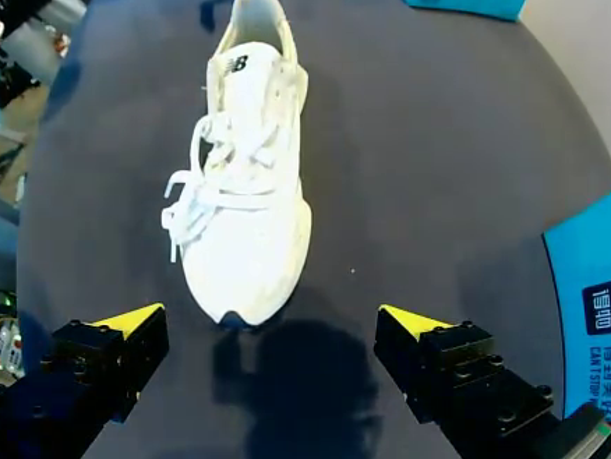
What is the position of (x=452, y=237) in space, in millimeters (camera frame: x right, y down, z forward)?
(146, 11, 266)

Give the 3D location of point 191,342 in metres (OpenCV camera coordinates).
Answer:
(-0.098, 0.103, 0.234)

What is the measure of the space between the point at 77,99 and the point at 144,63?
0.398 feet

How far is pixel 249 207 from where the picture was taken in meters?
0.20

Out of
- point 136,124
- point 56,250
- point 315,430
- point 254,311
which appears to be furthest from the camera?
point 136,124

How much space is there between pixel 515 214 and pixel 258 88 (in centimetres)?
30.2

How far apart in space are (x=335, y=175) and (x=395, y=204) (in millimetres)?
65

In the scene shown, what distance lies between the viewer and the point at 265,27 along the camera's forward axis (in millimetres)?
250

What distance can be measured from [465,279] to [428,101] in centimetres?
21.0

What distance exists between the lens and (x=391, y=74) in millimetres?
321

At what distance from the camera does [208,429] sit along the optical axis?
0.693 feet

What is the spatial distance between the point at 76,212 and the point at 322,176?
28.1 cm

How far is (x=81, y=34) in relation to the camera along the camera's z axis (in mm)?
360

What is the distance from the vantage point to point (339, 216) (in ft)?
0.88

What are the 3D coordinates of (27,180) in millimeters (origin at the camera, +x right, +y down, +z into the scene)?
(-388, -59, 269)

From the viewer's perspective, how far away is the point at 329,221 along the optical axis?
268 millimetres

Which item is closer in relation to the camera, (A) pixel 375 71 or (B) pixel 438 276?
(B) pixel 438 276

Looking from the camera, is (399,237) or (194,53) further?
(194,53)

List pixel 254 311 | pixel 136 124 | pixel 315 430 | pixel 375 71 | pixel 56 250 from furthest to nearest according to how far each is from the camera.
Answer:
pixel 375 71 > pixel 136 124 > pixel 56 250 > pixel 315 430 > pixel 254 311

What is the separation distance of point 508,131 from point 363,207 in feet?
0.80

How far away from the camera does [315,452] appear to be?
20.9cm

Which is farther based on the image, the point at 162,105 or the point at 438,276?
the point at 162,105

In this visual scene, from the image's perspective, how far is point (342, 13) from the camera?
35.7 cm
